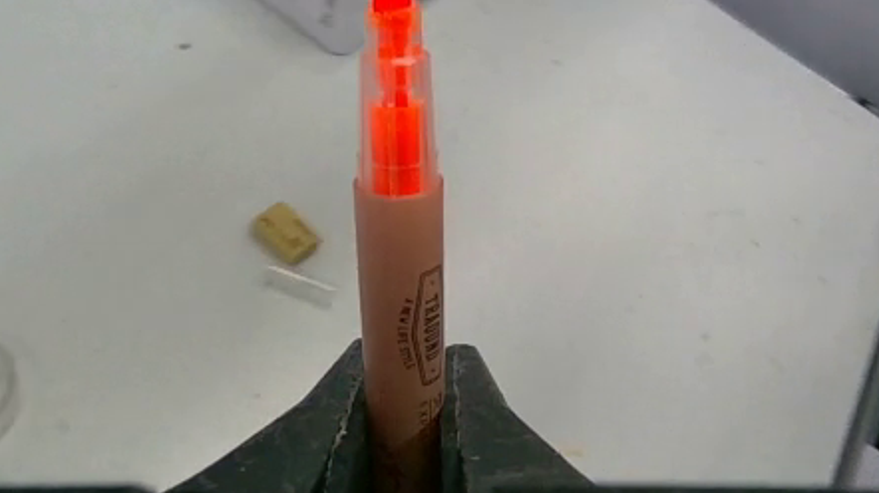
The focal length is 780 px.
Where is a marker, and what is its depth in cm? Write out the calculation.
Pixel: (400, 177)
Edges: (361, 294), (443, 293)
Apparent size = √((443 − 361)² + (294 − 293)²) = 82 px
True size ≈ 1.0 cm
Depth = focal length × true size ÷ apparent size = 780 × 1.0 ÷ 82 = 9.5 cm
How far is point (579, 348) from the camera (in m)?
0.463
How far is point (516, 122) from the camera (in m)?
0.545
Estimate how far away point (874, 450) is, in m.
0.482
